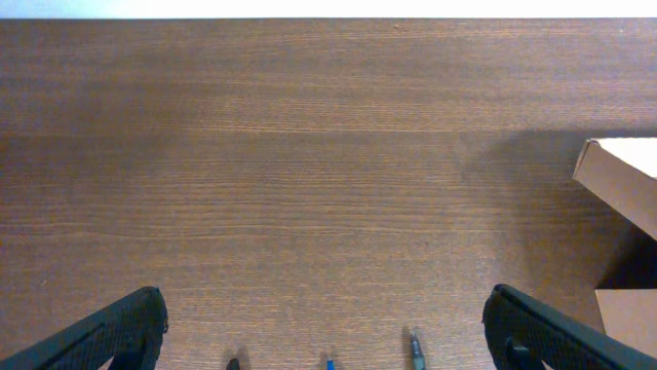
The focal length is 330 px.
Query: checking depth order, the spot at pixel (76, 60) or the spot at pixel (342, 345) nearer the camera?
Result: Should be the spot at pixel (342, 345).
Query: Could you estimate how far the spot at pixel (452, 64) is from the camera, in metres? No need to be exact.
Result: Roughly 0.37m.
Query: Tell me how far it is between the spot at pixel (308, 114) and the spot at pixel (342, 345). In metres, please. No need to be exact.
Result: About 0.22m, straight-line.
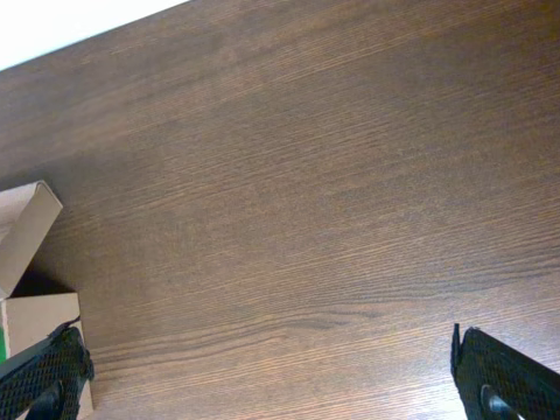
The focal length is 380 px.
Query: Could you estimate how far the spot at pixel (438, 288) is from the camera, in metres? No need to be exact.
Result: Roughly 0.38m.
Query: Tell me how far it is between the spot at pixel (56, 285) and the spot at pixel (321, 50). In metres, please. No need to be exact.
Result: About 0.42m, straight-line.
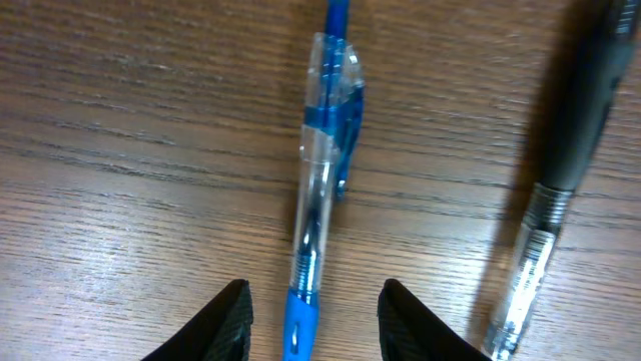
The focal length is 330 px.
Query: Could you estimate how far the spot at pixel (597, 65) is from the camera, in metres? No need to be exact.
Result: Roughly 0.09m.
Query: Tell me how far it is between the spot at pixel (435, 138) and the spot at pixel (542, 329). In metres, please. No need to be exact.
Result: About 0.09m, straight-line.
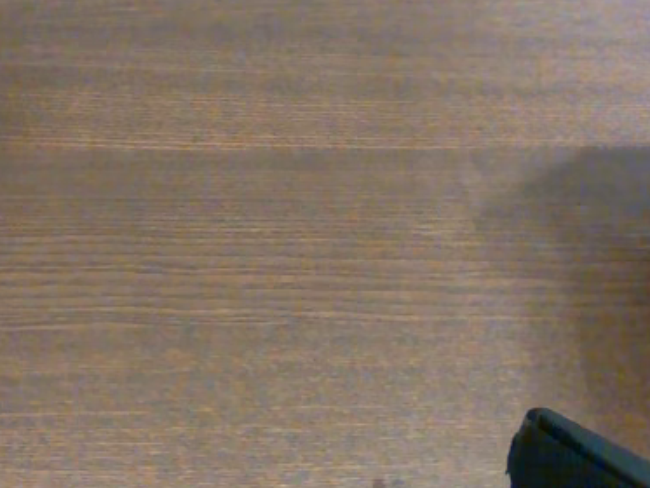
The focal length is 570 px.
Query: Could you estimate how far the spot at pixel (560, 283) is from the camera, in metres? No need to be exact.
Result: Roughly 0.34m.
Query: Tell me how far it is between the spot at pixel (239, 189) and the spot at pixel (563, 359). In metres, please. No need to be exact.
Result: About 0.20m, straight-line.
